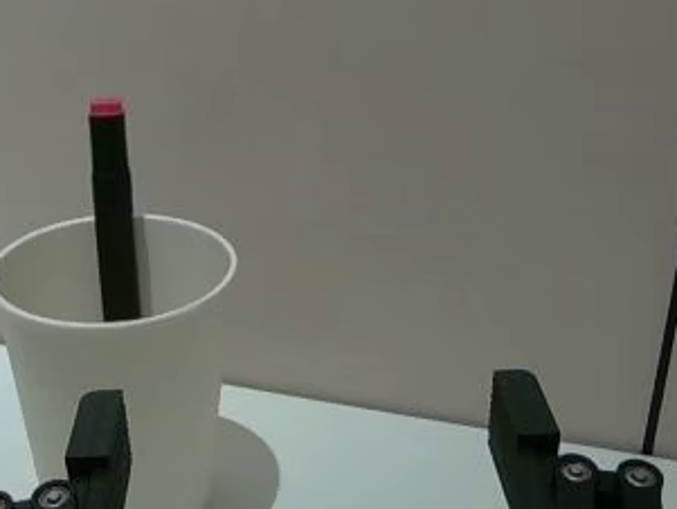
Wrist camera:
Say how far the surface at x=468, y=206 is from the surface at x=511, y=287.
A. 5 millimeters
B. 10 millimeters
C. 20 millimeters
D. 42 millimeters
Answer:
D
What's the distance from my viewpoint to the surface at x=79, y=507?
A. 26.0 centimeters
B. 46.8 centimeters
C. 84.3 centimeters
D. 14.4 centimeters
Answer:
D
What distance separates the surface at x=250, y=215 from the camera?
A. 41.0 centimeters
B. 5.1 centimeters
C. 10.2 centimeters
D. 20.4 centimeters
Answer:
A
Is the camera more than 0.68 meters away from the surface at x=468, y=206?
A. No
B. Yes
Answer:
A
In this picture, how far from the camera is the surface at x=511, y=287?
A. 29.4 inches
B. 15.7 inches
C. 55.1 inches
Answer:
B
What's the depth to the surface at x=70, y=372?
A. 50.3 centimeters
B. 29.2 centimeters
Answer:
B
